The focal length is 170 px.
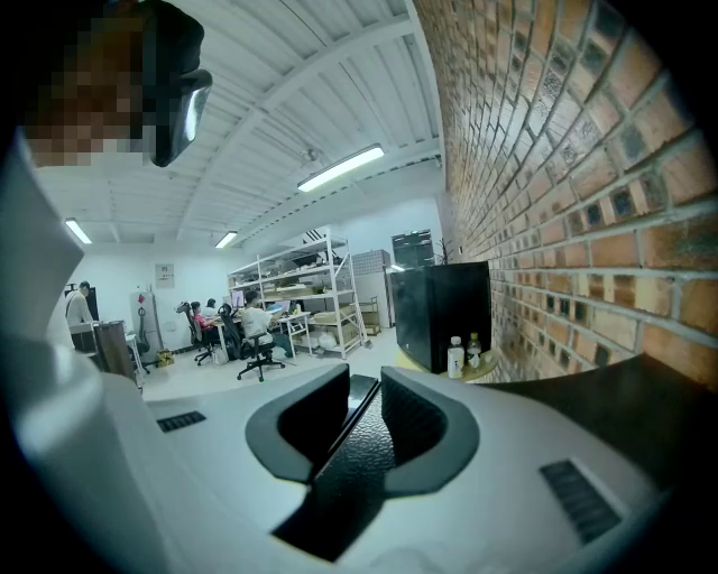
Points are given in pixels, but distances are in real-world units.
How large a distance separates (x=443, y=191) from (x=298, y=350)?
3776mm

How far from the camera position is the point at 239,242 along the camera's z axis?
4.183 metres

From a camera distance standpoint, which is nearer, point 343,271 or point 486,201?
point 486,201

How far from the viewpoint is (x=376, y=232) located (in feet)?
13.064

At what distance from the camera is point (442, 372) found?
2.162ft

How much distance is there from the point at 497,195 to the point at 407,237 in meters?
3.332

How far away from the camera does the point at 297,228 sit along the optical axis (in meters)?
3.515

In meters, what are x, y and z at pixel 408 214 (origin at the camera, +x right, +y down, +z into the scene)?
(1.118, -1.565, 3.671)

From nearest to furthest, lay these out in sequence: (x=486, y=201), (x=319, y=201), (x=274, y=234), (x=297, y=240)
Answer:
(x=486, y=201)
(x=319, y=201)
(x=274, y=234)
(x=297, y=240)

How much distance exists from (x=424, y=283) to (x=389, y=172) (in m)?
2.652

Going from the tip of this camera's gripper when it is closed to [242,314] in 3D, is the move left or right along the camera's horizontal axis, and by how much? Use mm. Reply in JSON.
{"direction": "left", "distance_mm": 1644}

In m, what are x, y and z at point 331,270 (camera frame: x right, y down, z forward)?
(-0.425, -0.170, 2.445)

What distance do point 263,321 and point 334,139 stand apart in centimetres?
260.7

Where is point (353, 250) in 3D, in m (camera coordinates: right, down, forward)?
(-0.166, -0.803, 4.210)

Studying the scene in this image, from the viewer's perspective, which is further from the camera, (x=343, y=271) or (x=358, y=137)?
(x=343, y=271)

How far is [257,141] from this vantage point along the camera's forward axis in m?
1.473

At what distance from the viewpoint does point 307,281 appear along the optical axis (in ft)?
9.999

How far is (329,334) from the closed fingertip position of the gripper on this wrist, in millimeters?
2718

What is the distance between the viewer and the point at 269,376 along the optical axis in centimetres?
209.3

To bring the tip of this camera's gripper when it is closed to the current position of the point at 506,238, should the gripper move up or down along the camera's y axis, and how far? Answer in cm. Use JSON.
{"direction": "up", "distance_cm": 24.1}

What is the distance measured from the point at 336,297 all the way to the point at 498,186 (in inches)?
88.03

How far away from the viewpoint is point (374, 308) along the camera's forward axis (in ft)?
12.197

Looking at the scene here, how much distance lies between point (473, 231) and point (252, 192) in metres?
3.338

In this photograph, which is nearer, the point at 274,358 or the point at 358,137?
the point at 358,137

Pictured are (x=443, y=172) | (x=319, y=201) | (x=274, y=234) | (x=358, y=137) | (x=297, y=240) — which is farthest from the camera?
(x=297, y=240)

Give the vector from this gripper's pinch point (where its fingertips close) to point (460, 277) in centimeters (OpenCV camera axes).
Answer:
(44.7, -7.4, 57.4)

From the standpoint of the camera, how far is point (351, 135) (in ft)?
5.533
